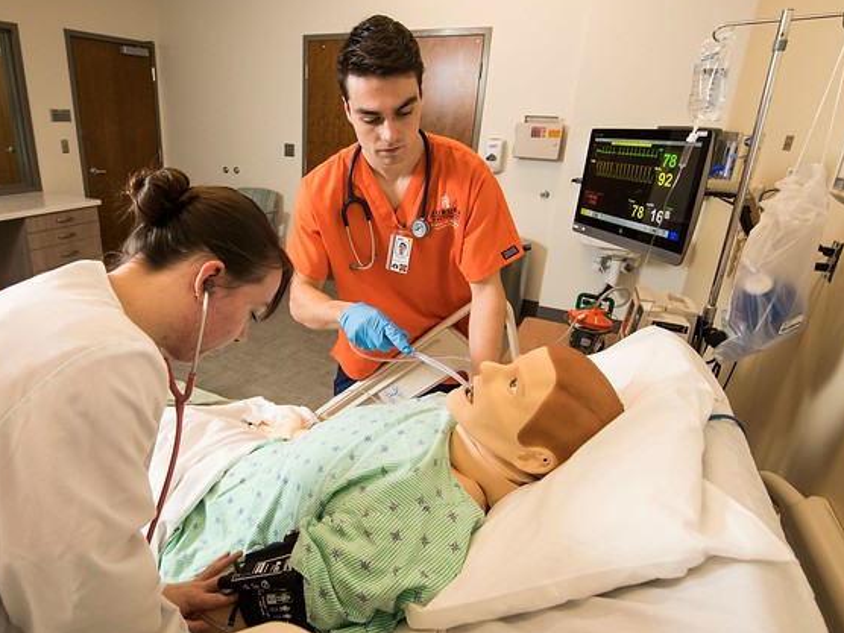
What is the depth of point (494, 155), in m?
4.195
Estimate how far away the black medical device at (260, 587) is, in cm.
91.9
